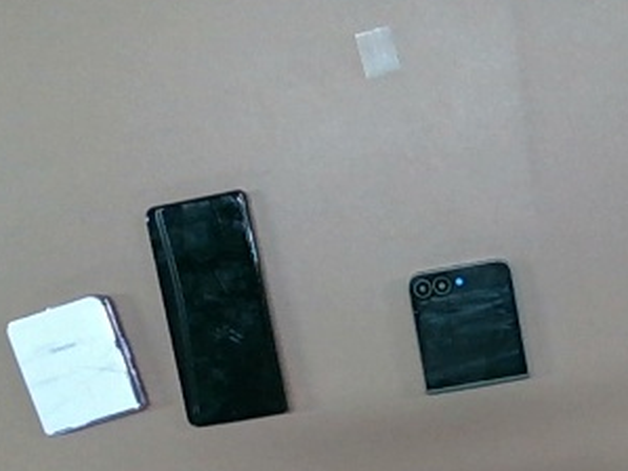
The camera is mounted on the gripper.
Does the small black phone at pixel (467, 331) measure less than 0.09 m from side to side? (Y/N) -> Y
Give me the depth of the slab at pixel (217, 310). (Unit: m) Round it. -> about 0.56 m
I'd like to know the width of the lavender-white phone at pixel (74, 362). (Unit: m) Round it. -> about 0.08 m
